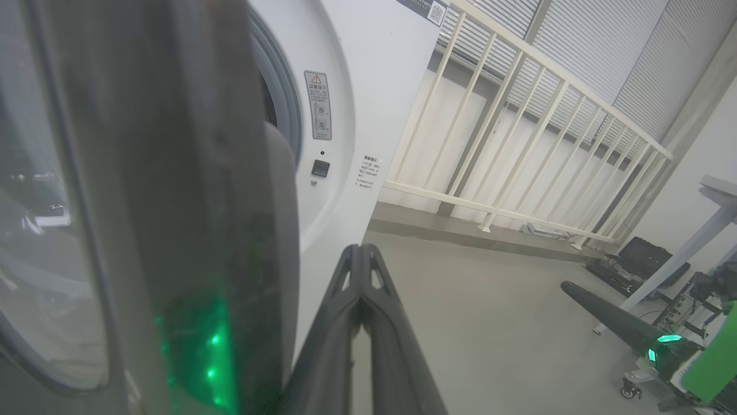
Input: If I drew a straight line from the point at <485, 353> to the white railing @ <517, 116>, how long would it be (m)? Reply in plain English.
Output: They're about 1.2 m apart.
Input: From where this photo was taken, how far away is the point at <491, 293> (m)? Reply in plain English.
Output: Roughly 1.3 m.
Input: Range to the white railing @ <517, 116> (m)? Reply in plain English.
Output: 1.5 m.
